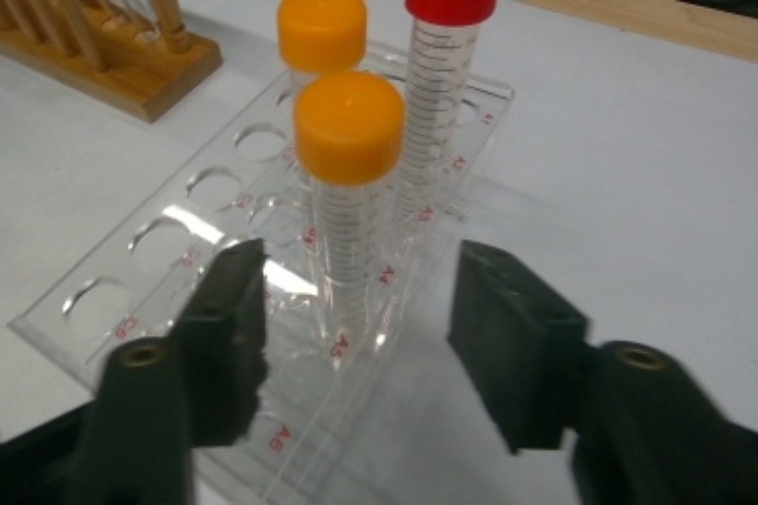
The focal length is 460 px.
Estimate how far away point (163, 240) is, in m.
0.217
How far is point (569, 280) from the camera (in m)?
0.197
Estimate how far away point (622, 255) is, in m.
0.202
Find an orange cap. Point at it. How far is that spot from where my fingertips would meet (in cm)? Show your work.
Where the fingertips would meet: at (351, 287), depth ≈ 11.2 cm
Orange cap: at (348, 108), depth ≈ 8.2 cm
Forward = object depth − fingertip depth = 8.2 − 11.2 = -3.0 cm
Right of the fingertips ≈ -0.3 cm
Down from the fingertips ≈ -3.4 cm
Total distance = √(forward² + right² + down²) = √((-3.0)² + (-0.3)² + (-3.4)²) = 4.5 cm
